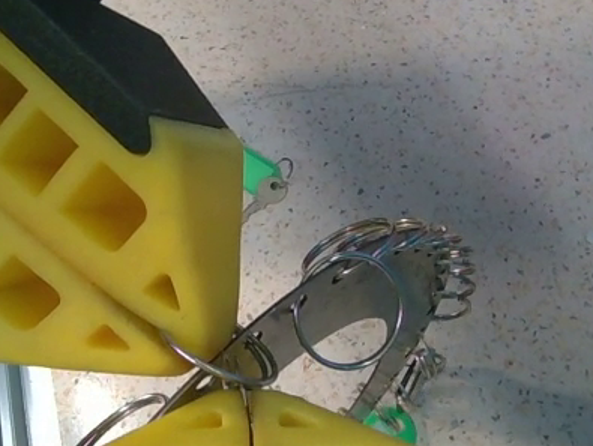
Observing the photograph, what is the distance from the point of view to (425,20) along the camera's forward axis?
0.39m

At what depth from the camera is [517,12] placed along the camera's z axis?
1.246 feet

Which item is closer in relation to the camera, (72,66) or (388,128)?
(72,66)

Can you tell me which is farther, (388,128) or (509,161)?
(388,128)

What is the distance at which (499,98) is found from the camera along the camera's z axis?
349mm

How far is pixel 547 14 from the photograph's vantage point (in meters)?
0.38

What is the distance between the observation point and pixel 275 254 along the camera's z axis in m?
0.32

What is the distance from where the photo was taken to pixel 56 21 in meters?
0.07

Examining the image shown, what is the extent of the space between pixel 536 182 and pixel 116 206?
10.95 inches

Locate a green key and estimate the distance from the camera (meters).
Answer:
(258, 170), 0.341 meters

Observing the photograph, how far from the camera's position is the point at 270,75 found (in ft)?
1.26

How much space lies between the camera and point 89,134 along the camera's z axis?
0.252 ft

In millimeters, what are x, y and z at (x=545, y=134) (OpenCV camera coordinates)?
(136, -49, 333)

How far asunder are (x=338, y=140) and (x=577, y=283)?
14.5 cm

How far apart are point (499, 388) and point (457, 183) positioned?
10.9 centimetres

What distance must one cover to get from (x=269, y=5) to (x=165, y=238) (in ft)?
1.22

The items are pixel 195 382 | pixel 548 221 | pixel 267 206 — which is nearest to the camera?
pixel 195 382

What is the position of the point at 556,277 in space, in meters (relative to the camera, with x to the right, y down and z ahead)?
(0.124, 0.026, 0.293)
